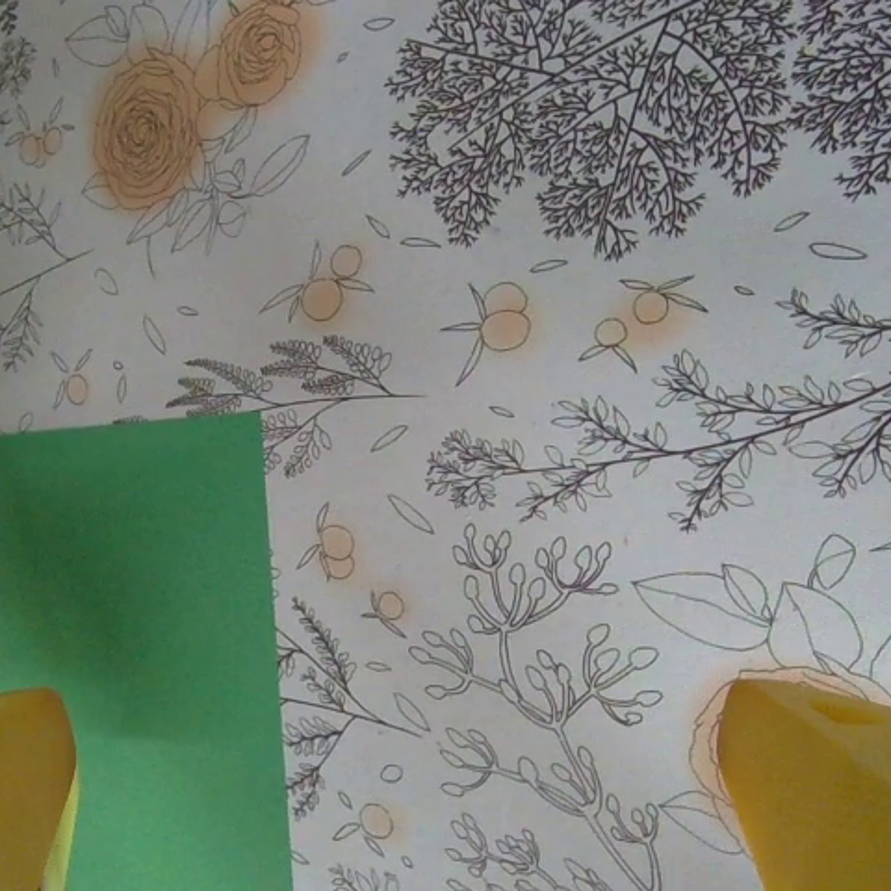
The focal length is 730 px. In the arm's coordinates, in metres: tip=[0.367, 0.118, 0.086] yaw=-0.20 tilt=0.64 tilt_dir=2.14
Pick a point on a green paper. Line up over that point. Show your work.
Green paper: pixel (91, 565)
Going straight down, the gripper lands at: (547, 608)
Offset right in the picture ≈ -0.139 m
Offset up in the picture ≈ 0.002 m
Picture right, in the arm's axes = (cos(yaw), sin(yaw)) = (cos(-0.20), sin(-0.20)) = (0.980, -0.199)
Picture up, in the arm's axes = (-sin(yaw), cos(yaw)) = (0.199, 0.980)
Move = offset right × picture right + offset up × picture up = -0.139 × (0.980, -0.199) + 0.002 × (0.199, 0.980) = (-0.136, 0.030) m
Goal = tip + move = (0.367, 0.118) + (-0.136, 0.030) = (0.231, 0.148) m
Length of the move = √((-0.136)² + 0.030²) = 0.139 m
Lined up already (within 0.02 m)? 0.139 ≥ 0.02, so no
